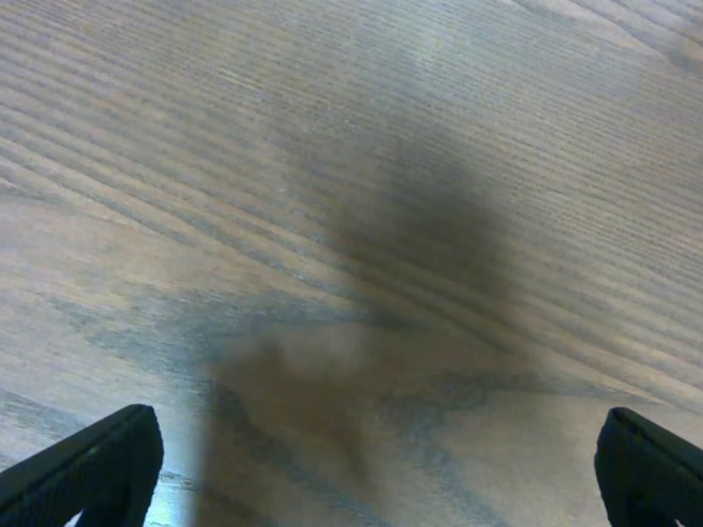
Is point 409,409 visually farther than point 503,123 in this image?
No

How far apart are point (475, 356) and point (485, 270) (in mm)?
37

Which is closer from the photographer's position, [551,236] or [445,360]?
[445,360]

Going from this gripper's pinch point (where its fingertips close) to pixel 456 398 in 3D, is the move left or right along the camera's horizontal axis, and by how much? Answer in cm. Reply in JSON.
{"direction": "right", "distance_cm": 3.6}

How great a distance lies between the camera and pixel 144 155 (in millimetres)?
197

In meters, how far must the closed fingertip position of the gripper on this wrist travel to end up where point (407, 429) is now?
0.085

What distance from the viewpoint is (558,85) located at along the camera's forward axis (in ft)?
0.758

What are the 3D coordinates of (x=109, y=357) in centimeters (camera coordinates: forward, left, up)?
(17.2, 8.6, -3.3)

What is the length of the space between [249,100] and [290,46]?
0.116 feet

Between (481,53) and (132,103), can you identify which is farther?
(481,53)

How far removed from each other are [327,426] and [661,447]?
118 millimetres

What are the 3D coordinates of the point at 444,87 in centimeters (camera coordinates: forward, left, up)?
(22.3, -4.4, 8.4)

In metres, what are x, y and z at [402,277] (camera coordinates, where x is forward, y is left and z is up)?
(0.192, -0.021, -0.006)

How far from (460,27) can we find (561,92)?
0.060 m

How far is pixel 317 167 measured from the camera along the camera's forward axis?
20.3cm

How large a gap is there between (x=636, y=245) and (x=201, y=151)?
0.194 meters

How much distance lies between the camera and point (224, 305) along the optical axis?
18.2 cm

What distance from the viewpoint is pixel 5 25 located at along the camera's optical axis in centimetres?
21.0

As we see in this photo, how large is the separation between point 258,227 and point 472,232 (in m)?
0.089

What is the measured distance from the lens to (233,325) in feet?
0.589

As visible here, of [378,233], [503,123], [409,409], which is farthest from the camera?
[503,123]

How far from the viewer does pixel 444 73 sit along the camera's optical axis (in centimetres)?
22.5

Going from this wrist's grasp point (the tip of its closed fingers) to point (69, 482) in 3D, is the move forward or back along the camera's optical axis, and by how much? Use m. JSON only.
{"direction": "back", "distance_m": 0.024}

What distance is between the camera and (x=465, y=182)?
0.683 ft

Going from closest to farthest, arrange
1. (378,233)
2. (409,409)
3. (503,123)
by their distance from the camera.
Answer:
1. (409,409)
2. (378,233)
3. (503,123)

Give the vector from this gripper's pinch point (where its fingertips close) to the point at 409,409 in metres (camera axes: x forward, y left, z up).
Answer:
(0.081, -0.018, -0.020)

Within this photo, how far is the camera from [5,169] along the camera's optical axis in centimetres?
19.0
